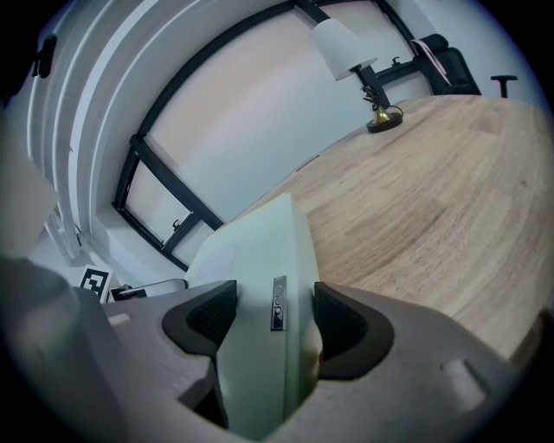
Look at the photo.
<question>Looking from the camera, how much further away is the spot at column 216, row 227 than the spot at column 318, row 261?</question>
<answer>By about 86.9 centimeters.</answer>
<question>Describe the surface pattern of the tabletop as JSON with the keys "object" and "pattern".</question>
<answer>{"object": "tabletop", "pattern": "wood grain"}</answer>
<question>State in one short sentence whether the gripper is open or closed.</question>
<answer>The gripper is closed on a pale green object.</answer>
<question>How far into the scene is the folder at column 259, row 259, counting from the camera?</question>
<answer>That's 12.0 centimeters.</answer>
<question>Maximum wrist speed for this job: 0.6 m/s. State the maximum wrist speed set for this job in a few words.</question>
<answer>0.6 m/s</answer>
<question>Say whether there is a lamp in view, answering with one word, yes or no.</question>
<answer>Yes</answer>
